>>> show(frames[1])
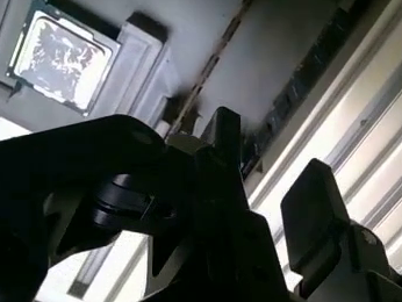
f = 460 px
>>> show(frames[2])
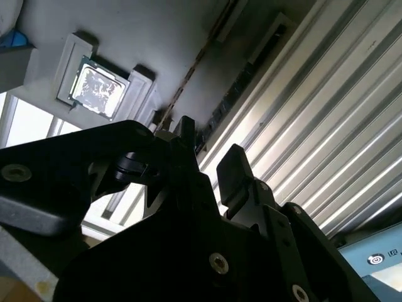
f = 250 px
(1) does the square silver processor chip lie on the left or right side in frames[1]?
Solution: Left.
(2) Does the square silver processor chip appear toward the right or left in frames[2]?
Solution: Left.
